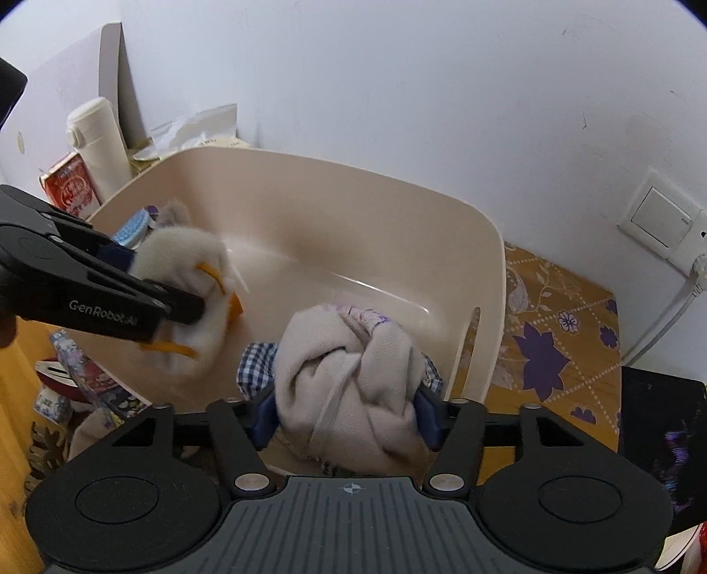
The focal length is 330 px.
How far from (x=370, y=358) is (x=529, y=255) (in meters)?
0.325

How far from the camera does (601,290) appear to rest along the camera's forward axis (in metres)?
0.325

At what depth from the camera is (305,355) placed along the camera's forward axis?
11.5cm

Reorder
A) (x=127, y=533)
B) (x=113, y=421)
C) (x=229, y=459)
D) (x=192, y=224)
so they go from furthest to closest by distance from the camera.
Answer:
(x=192, y=224), (x=113, y=421), (x=229, y=459), (x=127, y=533)

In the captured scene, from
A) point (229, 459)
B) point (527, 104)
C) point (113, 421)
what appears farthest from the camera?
point (527, 104)

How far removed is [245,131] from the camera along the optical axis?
406 millimetres

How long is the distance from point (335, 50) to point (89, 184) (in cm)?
33.7

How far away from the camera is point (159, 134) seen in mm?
314

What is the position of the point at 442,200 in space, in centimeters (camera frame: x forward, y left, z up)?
(21.5, -6.6, 8.0)

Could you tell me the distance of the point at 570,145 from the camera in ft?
0.795

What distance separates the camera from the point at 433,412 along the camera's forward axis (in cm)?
10.1

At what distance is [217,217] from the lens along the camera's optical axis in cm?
31.7

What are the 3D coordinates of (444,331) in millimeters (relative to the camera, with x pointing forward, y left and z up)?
(269, -81, -13)

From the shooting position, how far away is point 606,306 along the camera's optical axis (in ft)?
1.022

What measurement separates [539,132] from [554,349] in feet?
0.703

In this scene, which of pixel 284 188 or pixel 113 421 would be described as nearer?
pixel 113 421

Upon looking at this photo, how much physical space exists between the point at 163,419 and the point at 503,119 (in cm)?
35.3

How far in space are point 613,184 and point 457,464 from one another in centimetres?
34.9

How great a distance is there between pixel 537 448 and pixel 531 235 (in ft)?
1.135

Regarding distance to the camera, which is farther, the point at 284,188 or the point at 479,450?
the point at 284,188

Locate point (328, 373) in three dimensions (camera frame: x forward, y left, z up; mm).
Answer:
(111, 6, -20)

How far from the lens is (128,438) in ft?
0.228
